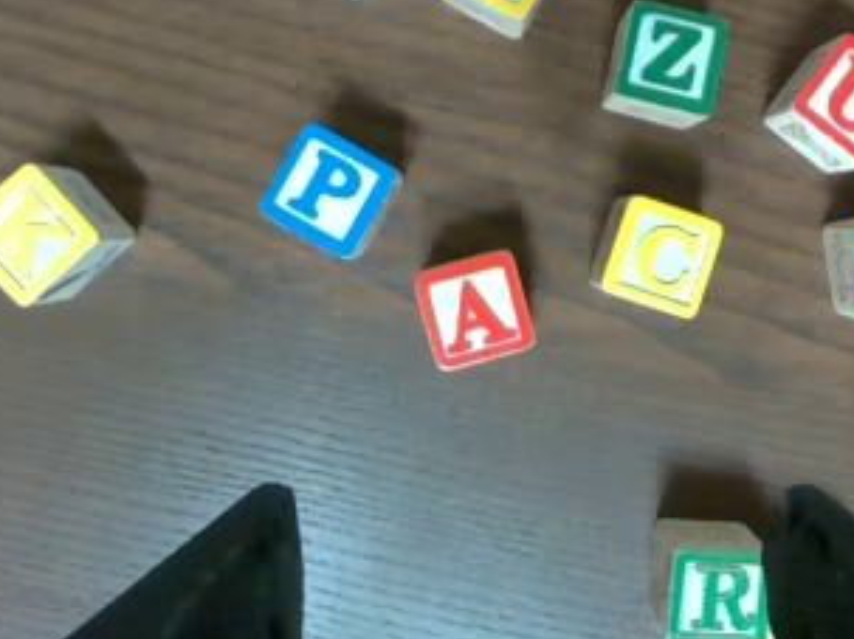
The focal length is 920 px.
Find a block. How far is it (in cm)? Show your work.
Pixel: (474, 305)
Edges: (461, 259), (489, 362)
Size in pixels = √((489 − 461)² + (362 − 259)²) = 107 px
Real size ≈ 3.1 cm
Depth = focal length × real size ÷ size in pixels = 920 × 3.1 ÷ 107 = 26.7 cm
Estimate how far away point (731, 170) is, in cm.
30.1
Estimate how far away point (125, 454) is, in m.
0.288
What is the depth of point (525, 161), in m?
0.297
